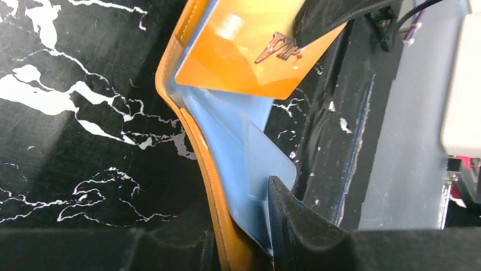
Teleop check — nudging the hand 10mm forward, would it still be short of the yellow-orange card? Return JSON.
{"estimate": true}
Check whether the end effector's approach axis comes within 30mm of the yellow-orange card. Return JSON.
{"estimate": false}
